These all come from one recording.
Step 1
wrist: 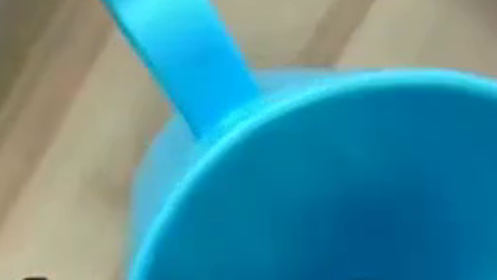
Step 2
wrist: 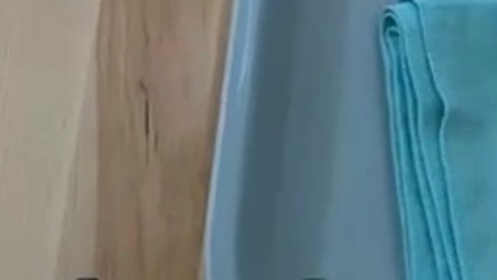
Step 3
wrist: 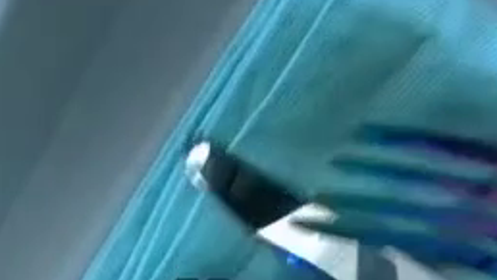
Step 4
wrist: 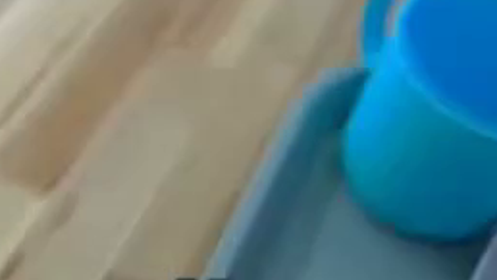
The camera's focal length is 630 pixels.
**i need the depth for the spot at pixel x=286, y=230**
The spot at pixel x=286, y=230 sits about 11.6 in away.

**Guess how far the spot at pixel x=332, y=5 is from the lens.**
It's about 15.5 in away.

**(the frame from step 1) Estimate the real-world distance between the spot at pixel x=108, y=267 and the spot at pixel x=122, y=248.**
Straight line: 0.3 in.

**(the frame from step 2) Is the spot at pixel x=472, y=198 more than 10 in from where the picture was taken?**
Nope

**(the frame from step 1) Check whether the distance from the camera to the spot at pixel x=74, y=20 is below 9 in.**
Yep

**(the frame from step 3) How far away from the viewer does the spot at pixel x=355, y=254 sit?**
About 4.7 in from the camera.

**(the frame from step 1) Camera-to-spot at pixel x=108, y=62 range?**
Around 6.7 in.

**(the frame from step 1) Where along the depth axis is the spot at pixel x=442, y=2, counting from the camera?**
7.3 in from the camera.

